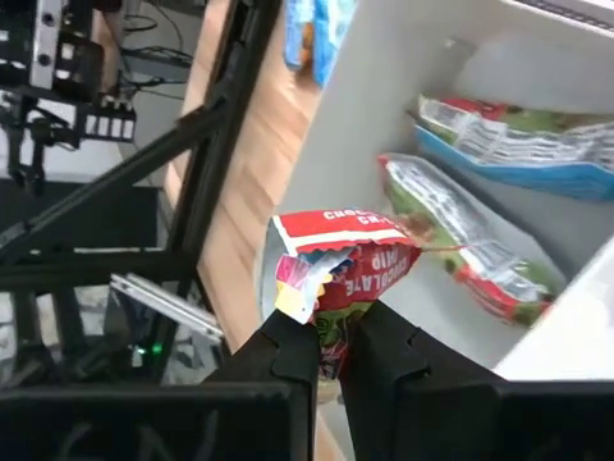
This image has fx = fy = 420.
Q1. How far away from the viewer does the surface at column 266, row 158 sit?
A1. 41cm.

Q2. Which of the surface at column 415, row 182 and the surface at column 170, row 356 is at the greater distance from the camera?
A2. The surface at column 170, row 356.

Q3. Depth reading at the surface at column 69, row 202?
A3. 43cm.

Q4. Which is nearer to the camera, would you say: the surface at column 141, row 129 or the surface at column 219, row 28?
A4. The surface at column 219, row 28.

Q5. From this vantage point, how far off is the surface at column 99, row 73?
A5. 22cm.

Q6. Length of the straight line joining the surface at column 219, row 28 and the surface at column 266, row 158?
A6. 19cm.

